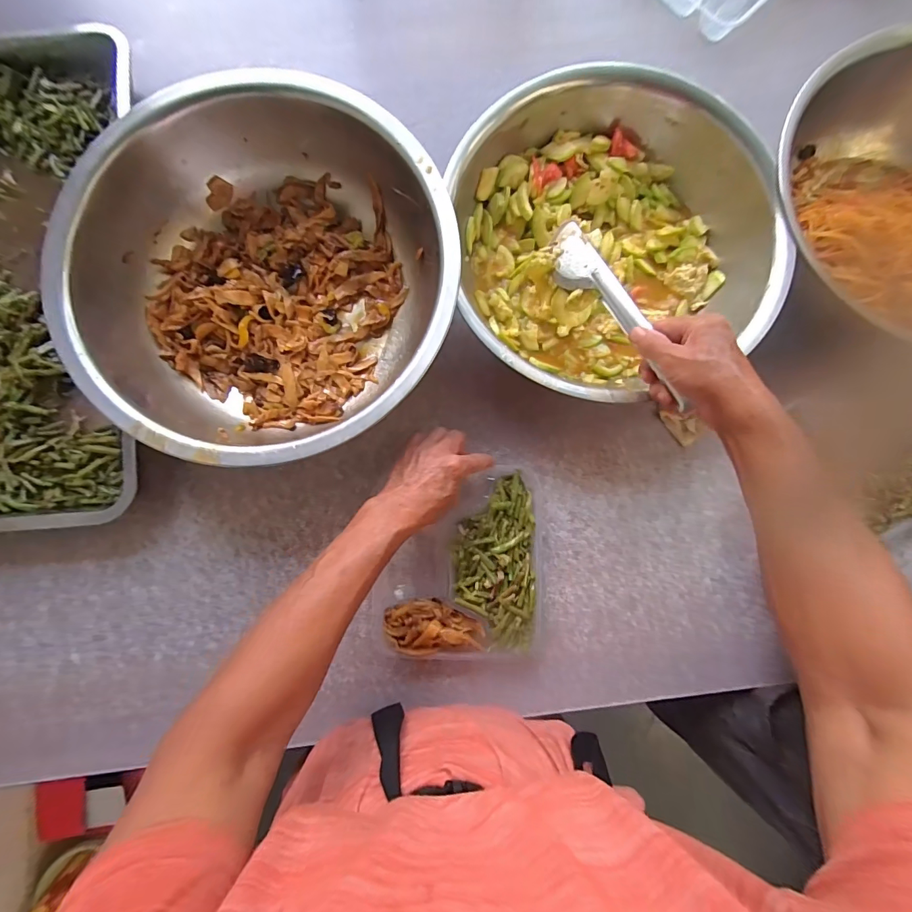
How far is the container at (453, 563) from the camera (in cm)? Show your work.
Endpoints: (500, 467), (500, 657)
Physical size: about 21.7 cm
Size in pixels = 657 - 467 = 190 px
Focal length: about 420 px
Distance = focal length * physical size / size in pixels = 420 * 21.7 / 190 = 48.0 cm
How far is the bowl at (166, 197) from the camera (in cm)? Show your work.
Endpoints: (41, 267), (460, 267)
Physical size: about 44.7 cm
Size in pixels = 460 - 41 = 419 px
Distance = focal length * physical size / size in pixels = 420 * 44.7 / 419 = 44.8 cm
